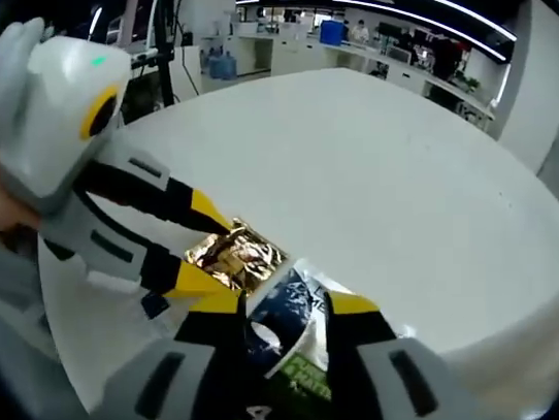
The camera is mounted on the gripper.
* **the dark packet seen at x=286, y=324 depth (cm):** 13.7
* **pixel x=228, y=138 z-depth (cm):** 30.3
* **pixel x=445, y=152 distance from viewpoint (cm):** 34.0
* **sensor-to-pixel x=344, y=119 distance (cm):** 37.9
